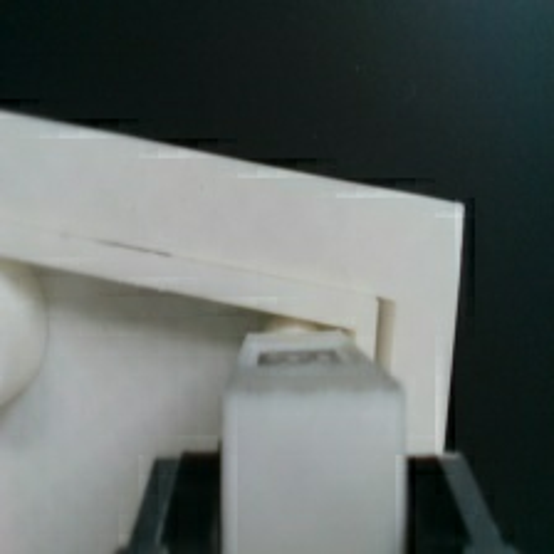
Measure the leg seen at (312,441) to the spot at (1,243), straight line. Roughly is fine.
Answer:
12 cm
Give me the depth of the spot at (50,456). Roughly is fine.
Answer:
16 cm
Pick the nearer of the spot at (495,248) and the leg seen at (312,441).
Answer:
the leg seen at (312,441)
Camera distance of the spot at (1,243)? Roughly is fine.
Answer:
13 cm
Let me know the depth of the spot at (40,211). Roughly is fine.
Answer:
13 cm
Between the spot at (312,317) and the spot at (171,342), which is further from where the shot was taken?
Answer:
the spot at (171,342)
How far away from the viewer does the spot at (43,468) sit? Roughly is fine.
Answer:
16 cm
